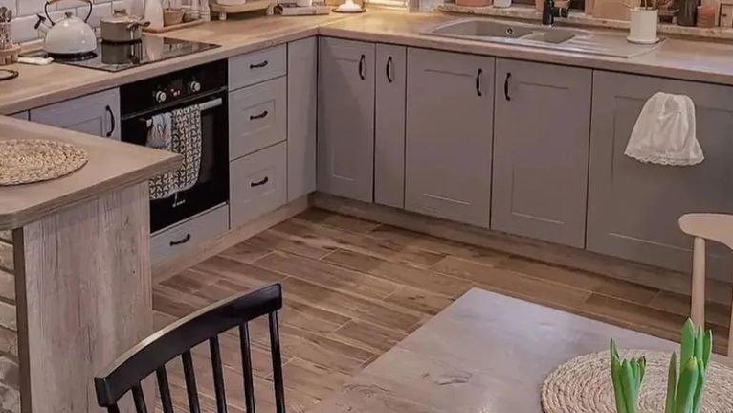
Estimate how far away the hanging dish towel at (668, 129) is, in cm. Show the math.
Edge pixels: (623, 151), (703, 151)
Actual size ≈ 27.7 cm
Size in pixels = 703 - 623 = 80 px
Focal length ≈ 1100 px
Distance from the camera = focal length × actual size / size in pixels = 1100 × 27.7 / 80 = 380.9 cm
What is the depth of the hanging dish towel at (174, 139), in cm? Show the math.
Edge pixels: (174, 110), (175, 195)
Actual size ≈ 33.0 cm
Size in pixels = √((175 - 174)² + (195 - 110)²) = 85 px
Distance from the camera = focal length × actual size / size in pixels = 1100 × 33.0 / 85 = 427.1 cm
